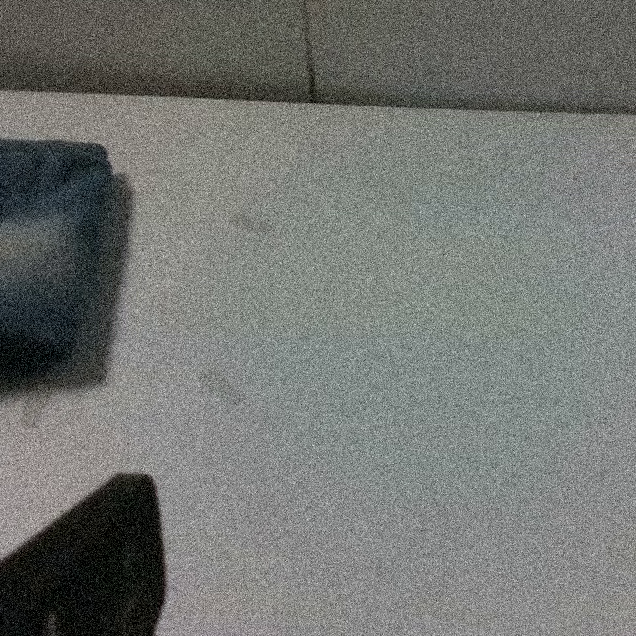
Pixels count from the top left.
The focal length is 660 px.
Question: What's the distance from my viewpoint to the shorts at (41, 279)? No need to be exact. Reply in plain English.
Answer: Looks like 413 mm.

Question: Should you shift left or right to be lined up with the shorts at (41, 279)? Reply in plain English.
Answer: Left!

